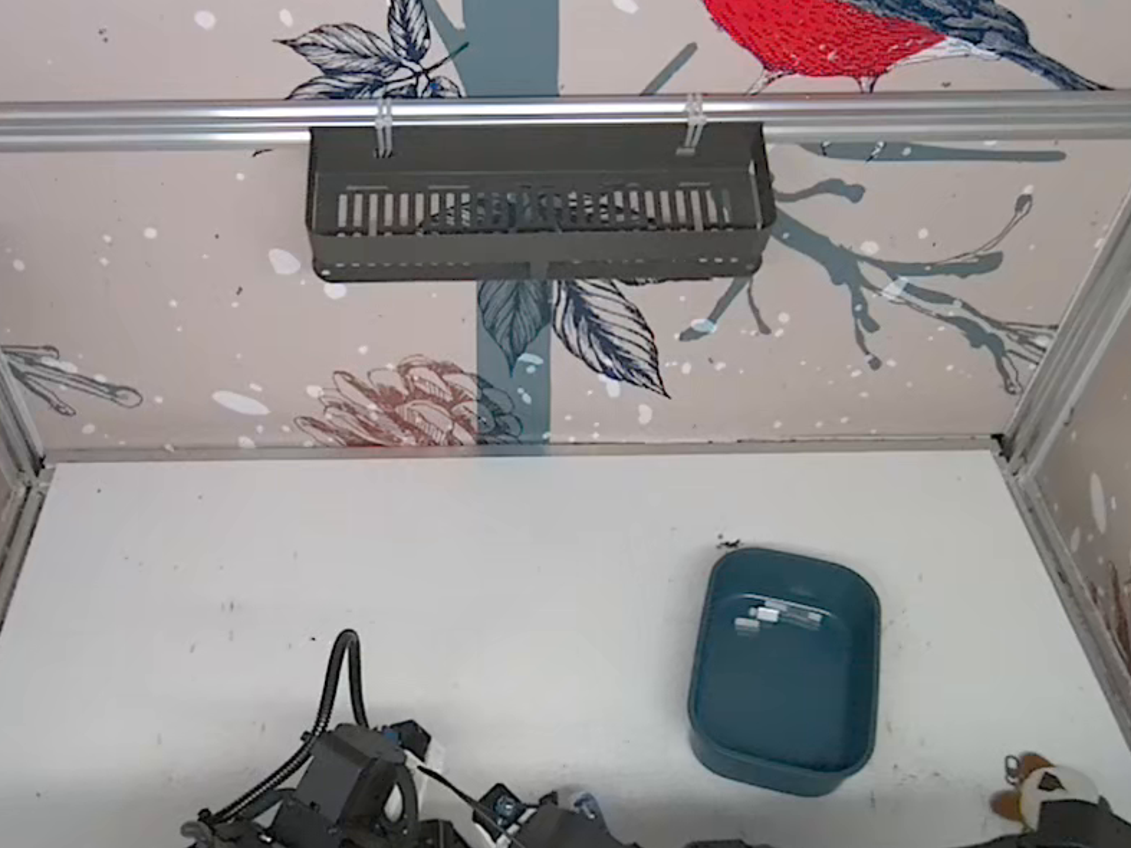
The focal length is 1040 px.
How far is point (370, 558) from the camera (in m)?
1.134
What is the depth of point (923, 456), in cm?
122.8
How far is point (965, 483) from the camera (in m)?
1.205
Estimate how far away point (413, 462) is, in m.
1.275
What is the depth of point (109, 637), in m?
1.078
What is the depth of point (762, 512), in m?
1.170
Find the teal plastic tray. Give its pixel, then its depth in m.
(785, 647), 1.060 m
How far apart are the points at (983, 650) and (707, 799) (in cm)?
35.1
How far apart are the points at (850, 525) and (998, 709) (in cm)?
25.3
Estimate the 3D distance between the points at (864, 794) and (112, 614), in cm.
76.4
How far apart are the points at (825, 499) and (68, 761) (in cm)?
85.2
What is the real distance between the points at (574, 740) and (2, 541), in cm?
71.4
